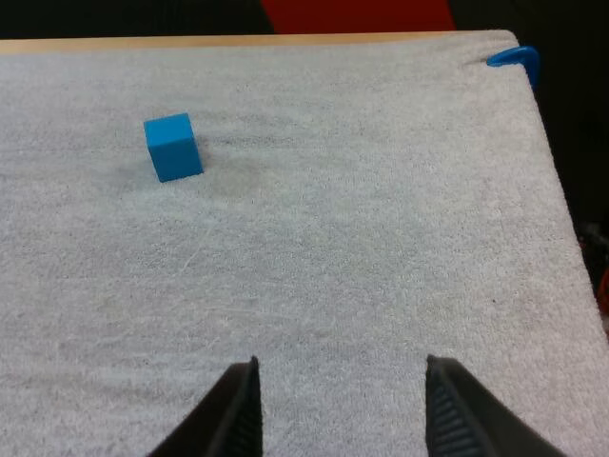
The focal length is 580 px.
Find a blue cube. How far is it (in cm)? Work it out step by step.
Pixel: (169, 137)
Endpoints: (164, 117), (180, 177)
Size in pixels = √((180 − 164)² + (177 − 117)²) = 62 px
True size ≈ 5.5 cm
Distance = focal length × true size ÷ size in pixels = 580 × 5.5 ÷ 62 = 51.5 cm
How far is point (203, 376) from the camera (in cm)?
37.6
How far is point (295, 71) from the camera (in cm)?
63.5
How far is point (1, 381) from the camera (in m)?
0.383
